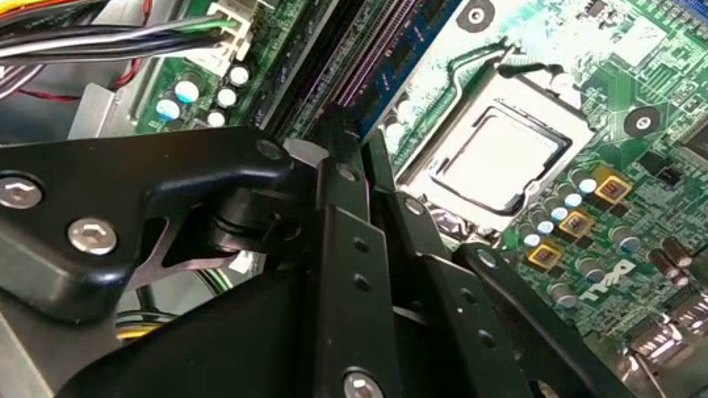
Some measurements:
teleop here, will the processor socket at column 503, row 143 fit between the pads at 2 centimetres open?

No.

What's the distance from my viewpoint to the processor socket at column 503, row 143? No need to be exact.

That's 18 centimetres.

